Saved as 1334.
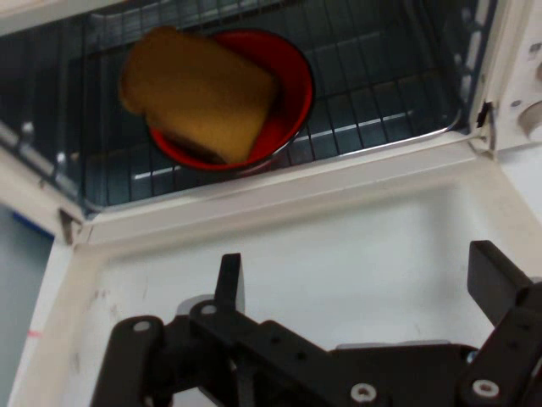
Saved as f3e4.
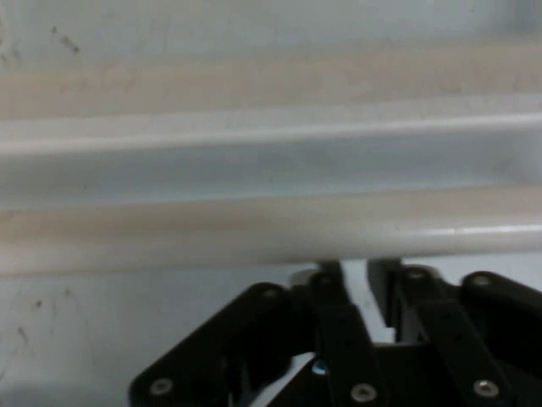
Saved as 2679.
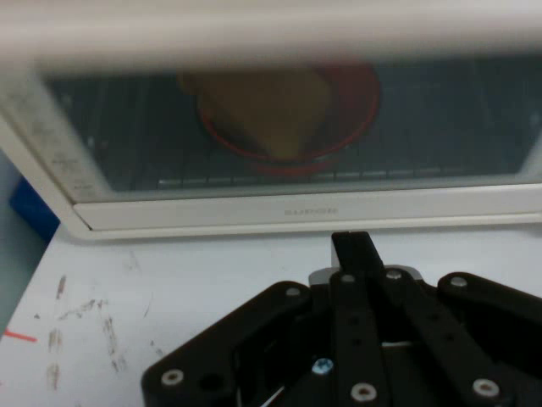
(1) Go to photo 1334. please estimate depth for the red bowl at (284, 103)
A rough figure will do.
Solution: 52 centimetres
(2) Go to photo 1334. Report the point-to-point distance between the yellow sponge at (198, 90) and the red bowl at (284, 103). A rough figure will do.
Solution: 9 centimetres
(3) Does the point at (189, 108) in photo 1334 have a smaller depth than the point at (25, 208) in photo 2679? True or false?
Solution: true
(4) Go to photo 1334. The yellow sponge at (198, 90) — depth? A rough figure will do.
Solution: 49 centimetres
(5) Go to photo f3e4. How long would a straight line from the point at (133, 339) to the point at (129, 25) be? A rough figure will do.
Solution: 19 centimetres
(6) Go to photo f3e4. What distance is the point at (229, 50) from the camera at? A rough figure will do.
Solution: 31 centimetres
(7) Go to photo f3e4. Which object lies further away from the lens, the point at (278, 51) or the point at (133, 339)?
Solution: the point at (278, 51)
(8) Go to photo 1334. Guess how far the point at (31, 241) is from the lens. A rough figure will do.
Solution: 78 centimetres
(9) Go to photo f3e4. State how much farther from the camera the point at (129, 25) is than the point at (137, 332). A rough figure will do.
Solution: 5 centimetres
